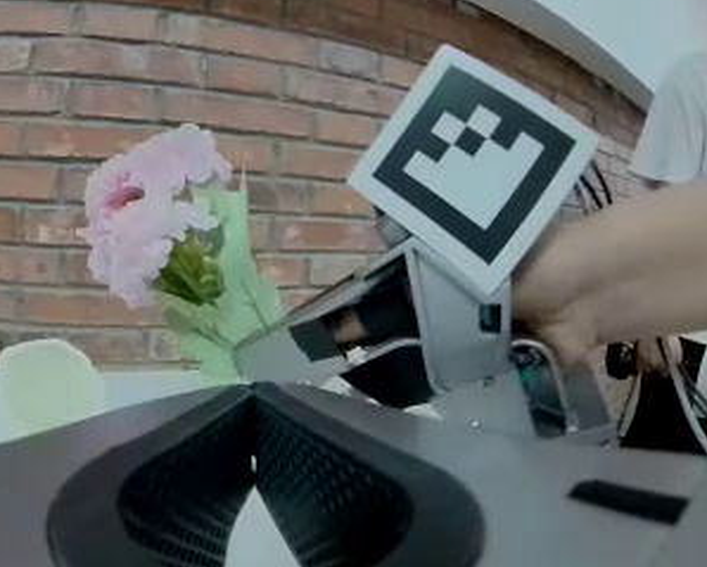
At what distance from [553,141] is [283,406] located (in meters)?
0.114

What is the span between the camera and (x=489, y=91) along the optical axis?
0.364 feet

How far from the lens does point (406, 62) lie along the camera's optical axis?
1.910 feet

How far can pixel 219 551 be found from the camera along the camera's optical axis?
96mm

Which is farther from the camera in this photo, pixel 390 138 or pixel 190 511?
pixel 390 138

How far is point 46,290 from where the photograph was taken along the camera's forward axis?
37.5 cm

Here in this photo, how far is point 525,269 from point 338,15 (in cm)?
56.3

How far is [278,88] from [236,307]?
0.415m

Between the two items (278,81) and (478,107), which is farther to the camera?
(278,81)

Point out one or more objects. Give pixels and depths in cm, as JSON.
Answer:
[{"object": "flowers", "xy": [150, 205], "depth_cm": 15.8}, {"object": "vase", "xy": [46, 383], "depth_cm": 12.6}]

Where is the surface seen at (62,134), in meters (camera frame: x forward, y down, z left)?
(0.336, -0.188, 0.371)

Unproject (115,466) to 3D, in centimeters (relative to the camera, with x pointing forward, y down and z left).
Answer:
(6.0, 4.0, 4.5)

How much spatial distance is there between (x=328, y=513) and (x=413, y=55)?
0.695 meters

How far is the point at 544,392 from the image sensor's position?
0.155 meters

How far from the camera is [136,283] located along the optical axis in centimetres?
17.1

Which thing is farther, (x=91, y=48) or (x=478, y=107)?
(x=91, y=48)

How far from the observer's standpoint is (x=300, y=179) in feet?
1.739

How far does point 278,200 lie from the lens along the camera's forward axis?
52.1 cm
